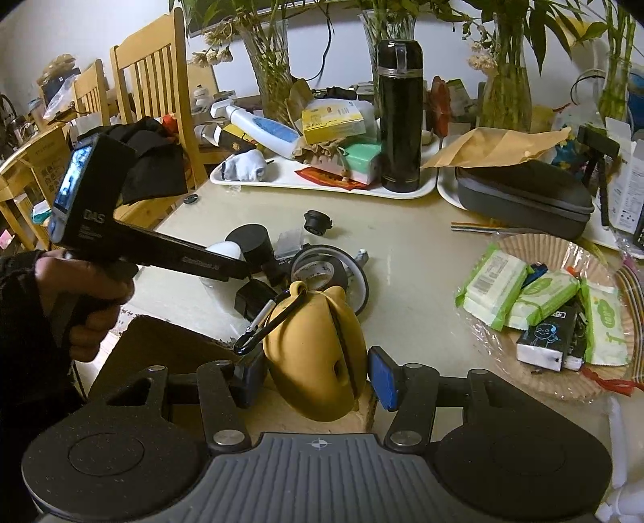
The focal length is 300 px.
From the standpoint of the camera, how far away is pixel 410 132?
15.03 inches

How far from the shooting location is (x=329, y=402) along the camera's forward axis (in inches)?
4.67

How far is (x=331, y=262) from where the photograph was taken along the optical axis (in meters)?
0.331

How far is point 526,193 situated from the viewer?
0.298 m

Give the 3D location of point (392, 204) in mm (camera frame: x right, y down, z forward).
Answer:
(113, -115, 441)

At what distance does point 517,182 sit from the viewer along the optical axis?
1.006 ft

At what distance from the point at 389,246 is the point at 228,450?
35.4 centimetres

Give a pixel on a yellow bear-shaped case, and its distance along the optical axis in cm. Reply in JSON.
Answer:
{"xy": [314, 354], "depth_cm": 11.7}

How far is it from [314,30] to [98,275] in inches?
45.00

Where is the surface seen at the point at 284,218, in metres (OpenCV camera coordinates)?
(-0.052, -0.093, 0.451)

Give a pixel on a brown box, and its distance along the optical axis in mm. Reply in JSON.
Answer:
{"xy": [160, 350], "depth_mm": 280}

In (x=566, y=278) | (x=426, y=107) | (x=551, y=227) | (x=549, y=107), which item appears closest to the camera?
(x=566, y=278)

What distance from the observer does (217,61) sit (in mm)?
339

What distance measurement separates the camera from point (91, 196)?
0.140 m

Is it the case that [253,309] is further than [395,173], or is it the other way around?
[395,173]

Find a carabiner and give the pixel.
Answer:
(262, 322)

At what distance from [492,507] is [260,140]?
62.9cm

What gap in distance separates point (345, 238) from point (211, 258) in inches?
8.88

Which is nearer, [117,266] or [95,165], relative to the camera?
[95,165]

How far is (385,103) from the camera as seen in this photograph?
366 mm
